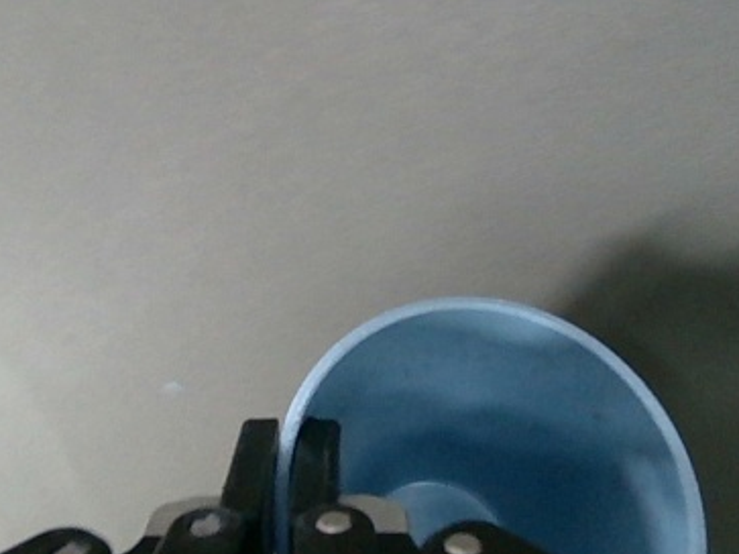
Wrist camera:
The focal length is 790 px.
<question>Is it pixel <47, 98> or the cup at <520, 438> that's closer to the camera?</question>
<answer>The cup at <520, 438>, by the look of it.</answer>
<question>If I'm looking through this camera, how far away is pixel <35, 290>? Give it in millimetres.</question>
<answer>Depth: 381 mm.</answer>
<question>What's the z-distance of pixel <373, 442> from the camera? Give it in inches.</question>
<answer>The depth is 7.7 in.</answer>
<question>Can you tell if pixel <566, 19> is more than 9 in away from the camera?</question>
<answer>No</answer>
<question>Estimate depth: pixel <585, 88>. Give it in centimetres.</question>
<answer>The depth is 18.0 cm.</answer>
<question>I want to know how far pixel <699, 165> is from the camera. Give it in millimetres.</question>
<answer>It's about 173 mm away.</answer>
